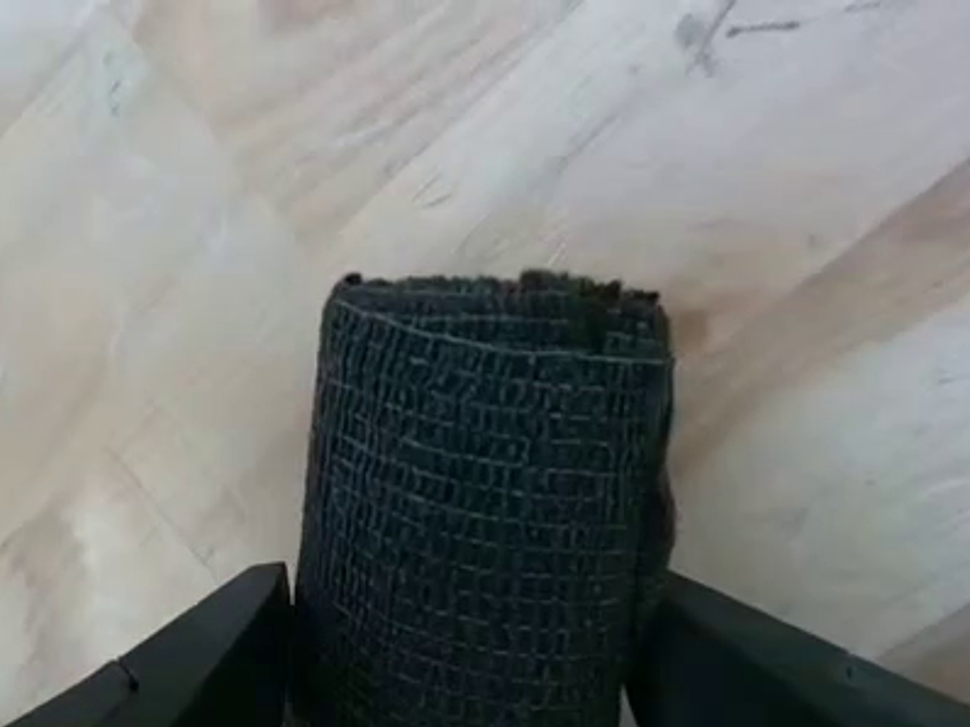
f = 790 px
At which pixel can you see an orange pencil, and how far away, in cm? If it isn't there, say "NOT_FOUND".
NOT_FOUND
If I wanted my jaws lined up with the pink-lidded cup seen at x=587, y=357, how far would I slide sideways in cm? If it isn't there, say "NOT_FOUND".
NOT_FOUND
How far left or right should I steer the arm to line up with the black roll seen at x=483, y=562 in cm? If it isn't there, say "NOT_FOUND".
0.1 right
